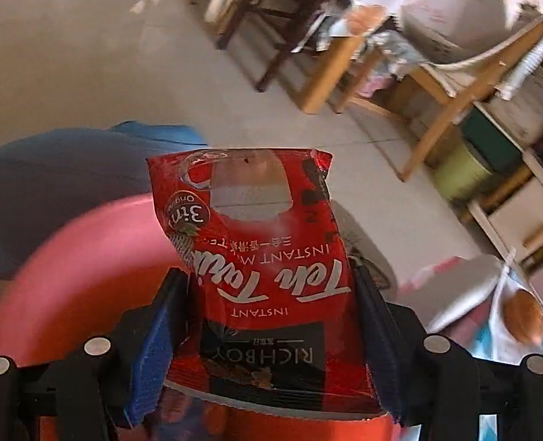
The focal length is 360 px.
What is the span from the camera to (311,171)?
13.3 cm

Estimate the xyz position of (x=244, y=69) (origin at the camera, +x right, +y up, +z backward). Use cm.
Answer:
(-10.9, 61.1, -137.0)

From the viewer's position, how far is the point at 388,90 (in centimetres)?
175.4

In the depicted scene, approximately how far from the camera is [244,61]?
1.413m

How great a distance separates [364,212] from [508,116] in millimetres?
821

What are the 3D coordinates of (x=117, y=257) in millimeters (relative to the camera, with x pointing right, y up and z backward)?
(-90, -23, -199)

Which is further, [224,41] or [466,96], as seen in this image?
[224,41]

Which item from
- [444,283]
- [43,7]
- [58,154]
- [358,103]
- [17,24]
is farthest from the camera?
[358,103]

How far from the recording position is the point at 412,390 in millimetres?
70

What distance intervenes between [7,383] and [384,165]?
146.7cm

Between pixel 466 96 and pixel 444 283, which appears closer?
pixel 444 283

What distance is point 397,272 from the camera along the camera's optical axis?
1.072 metres

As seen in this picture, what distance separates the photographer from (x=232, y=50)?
143.3 cm

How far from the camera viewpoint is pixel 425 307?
0.334 m

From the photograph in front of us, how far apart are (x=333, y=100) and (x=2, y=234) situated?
1475 mm

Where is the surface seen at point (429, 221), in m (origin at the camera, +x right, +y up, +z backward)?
(0.614, -0.015, -1.315)

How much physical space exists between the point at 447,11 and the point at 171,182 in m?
1.345

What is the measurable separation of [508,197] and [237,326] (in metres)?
1.531

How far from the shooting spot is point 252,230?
11.7 cm

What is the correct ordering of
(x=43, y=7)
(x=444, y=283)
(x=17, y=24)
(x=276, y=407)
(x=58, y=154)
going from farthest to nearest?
(x=43, y=7) > (x=17, y=24) > (x=444, y=283) > (x=58, y=154) > (x=276, y=407)

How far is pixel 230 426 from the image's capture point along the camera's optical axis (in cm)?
28.5

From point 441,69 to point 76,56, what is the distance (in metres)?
1.304

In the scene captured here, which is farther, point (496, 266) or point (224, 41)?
point (224, 41)
